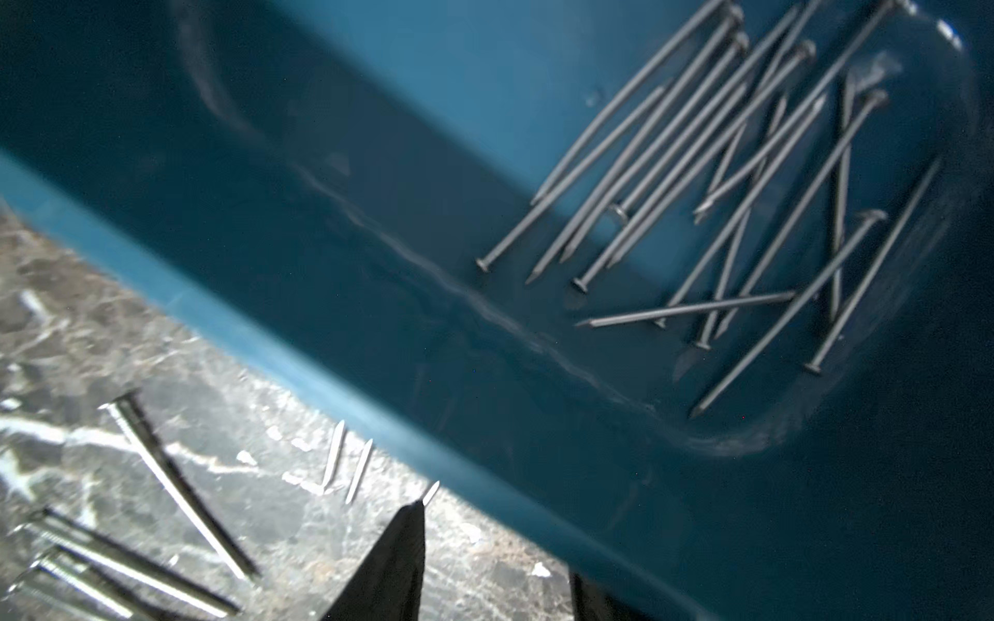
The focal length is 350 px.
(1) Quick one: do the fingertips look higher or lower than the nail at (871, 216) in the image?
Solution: lower
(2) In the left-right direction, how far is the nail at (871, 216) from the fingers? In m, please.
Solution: 0.116 m to the right
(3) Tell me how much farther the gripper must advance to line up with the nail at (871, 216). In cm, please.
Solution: 4.8 cm
